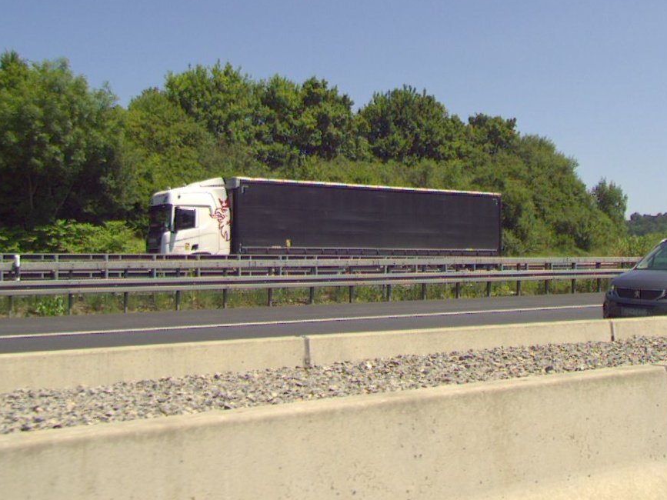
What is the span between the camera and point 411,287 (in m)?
25.5

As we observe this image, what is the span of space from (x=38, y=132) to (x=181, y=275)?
19.7 m

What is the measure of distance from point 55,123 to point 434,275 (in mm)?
21171

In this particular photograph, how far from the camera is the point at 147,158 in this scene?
42273 mm

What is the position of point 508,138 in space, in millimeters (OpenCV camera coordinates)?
(15083, -9230, 65468)

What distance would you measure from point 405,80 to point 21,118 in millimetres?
30859

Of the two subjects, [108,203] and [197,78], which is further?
[197,78]

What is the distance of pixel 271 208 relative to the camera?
97.3 feet

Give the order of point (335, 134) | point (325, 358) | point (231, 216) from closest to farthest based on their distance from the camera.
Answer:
point (325, 358), point (231, 216), point (335, 134)

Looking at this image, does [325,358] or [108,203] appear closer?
[325,358]

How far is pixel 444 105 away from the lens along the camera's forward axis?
2385 inches

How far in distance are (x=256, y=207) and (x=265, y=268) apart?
6.77 m

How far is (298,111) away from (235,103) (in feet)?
17.9

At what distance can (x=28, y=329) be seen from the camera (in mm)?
12966

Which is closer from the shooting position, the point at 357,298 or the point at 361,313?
the point at 361,313

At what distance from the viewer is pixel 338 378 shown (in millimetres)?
4929

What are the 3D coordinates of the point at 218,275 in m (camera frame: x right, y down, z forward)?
(-2.97, 0.64, 19.42)

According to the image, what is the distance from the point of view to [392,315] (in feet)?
52.8

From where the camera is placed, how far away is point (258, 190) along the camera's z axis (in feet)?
96.4

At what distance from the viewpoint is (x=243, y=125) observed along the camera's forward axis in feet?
166

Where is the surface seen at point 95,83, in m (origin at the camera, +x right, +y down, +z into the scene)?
(-11.98, -8.06, 37.64)

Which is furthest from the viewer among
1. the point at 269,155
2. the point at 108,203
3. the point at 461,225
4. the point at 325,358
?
the point at 269,155

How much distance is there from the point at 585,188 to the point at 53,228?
44808 millimetres
